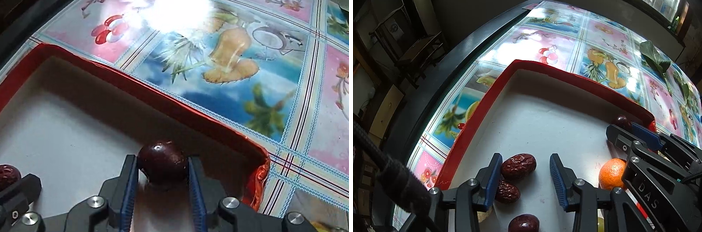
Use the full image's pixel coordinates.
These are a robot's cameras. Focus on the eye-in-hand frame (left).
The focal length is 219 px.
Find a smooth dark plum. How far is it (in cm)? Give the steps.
Pixel: (162, 163)
Edges: (137, 164), (187, 161)
Apparent size = √((187 - 137)² + (164 - 161)²) = 50 px
Physical size ≈ 2.7 cm
Depth = focal length × physical size / apparent size = 219 × 2.7 / 50 = 11.8 cm
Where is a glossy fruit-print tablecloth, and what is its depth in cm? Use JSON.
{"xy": [234, 44], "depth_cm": 17.7}
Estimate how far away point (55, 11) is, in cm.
25.2
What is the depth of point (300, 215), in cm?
6.4
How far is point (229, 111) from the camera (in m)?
0.146
